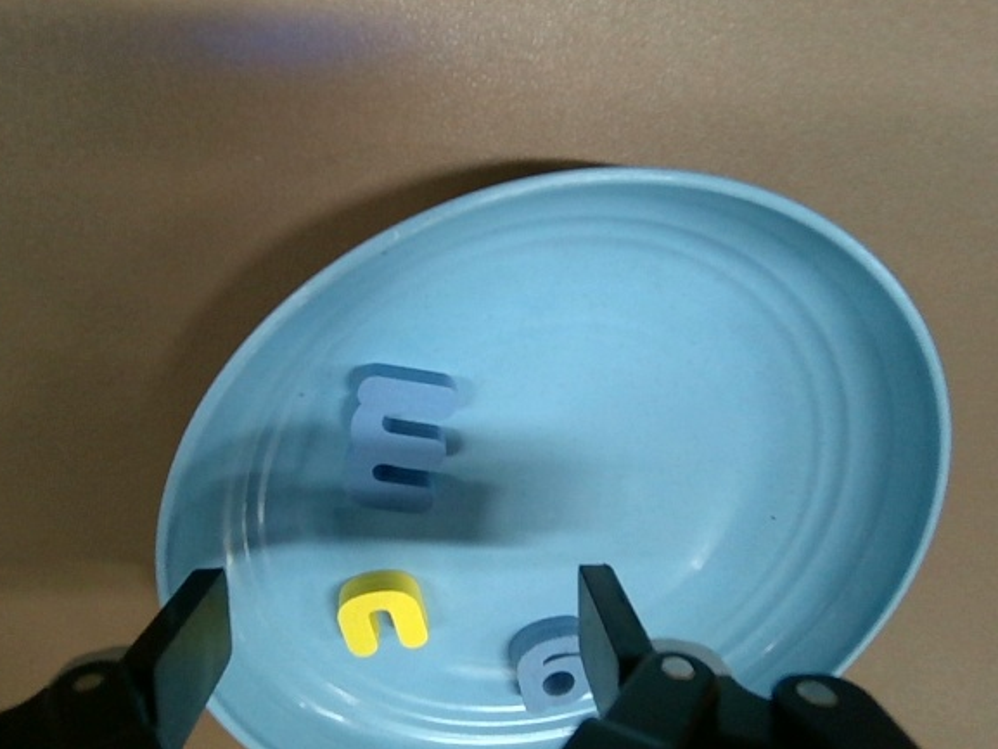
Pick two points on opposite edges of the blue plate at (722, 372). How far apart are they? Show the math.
True size ≈ 18.4 cm
Opposite edges: (156, 565), (937, 358)
Size in pixels = √((937 − 156)² + (565 − 358)²) = 808 px
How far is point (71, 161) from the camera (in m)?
0.14
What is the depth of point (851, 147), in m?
0.16
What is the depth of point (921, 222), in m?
0.17
